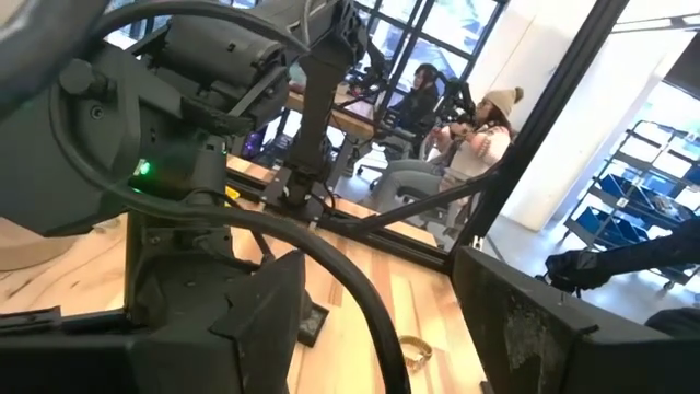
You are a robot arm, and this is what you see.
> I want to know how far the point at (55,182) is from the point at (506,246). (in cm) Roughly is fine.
Approximately 375 centimeters
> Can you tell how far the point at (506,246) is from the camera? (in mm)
Approximately 3476 millimeters
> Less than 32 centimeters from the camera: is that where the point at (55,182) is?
Yes
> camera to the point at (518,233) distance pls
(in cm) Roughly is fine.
Approximately 395 centimeters
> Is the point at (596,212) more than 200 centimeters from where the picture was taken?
Yes
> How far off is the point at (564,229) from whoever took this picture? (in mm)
Approximately 4135 millimeters
